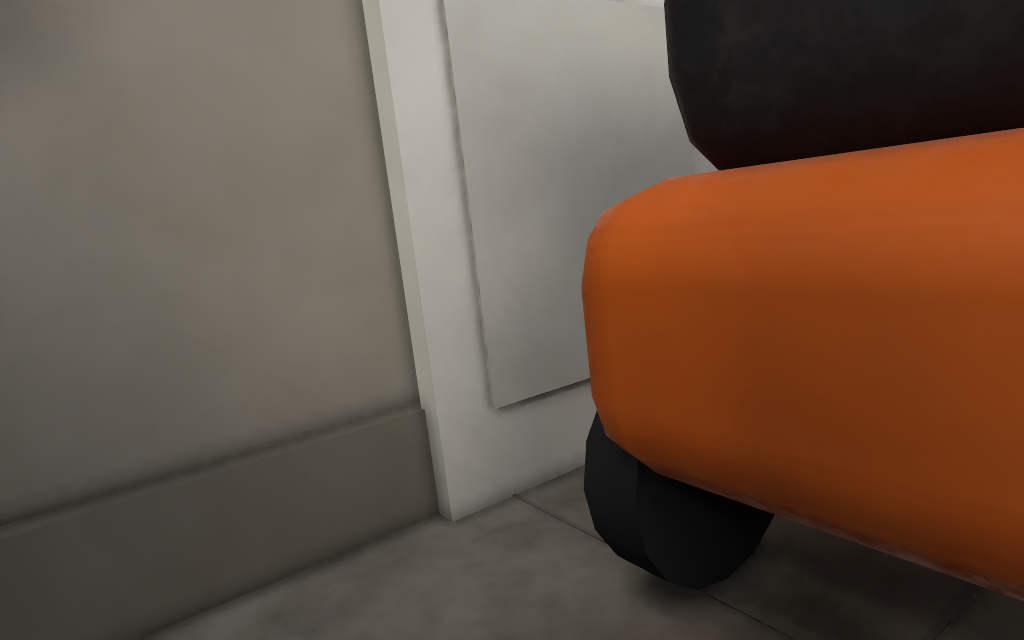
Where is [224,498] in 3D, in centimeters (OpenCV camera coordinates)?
(-47.1, 29.2, 103.8)

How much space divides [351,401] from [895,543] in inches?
36.75

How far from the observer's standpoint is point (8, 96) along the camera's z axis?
2.929 ft

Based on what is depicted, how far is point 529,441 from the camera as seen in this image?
4.387 ft

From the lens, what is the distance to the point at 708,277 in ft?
2.013

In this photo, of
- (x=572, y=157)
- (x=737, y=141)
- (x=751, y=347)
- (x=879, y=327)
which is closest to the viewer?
(x=879, y=327)

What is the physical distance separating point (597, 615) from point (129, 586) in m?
0.709

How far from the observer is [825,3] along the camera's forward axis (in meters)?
0.569

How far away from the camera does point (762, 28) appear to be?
2.038ft

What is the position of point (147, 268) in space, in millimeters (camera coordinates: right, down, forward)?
(-580, -82, 1007)

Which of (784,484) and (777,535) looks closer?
(784,484)

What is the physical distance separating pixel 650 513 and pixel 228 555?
697 mm

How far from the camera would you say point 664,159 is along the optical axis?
1494mm

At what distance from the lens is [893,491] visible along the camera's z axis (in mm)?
507

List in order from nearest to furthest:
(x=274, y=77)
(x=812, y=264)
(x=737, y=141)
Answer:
(x=812, y=264) < (x=737, y=141) < (x=274, y=77)

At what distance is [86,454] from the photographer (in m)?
0.977

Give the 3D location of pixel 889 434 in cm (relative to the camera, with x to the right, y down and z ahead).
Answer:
(29.7, 9.0, 49.7)

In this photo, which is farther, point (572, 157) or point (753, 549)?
point (572, 157)

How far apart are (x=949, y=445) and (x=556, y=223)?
3.056ft

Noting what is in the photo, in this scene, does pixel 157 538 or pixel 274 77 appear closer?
pixel 157 538

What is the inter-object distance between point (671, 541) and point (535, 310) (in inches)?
22.22

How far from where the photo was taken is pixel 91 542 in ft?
3.064

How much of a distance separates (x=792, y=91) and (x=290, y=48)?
0.859 metres
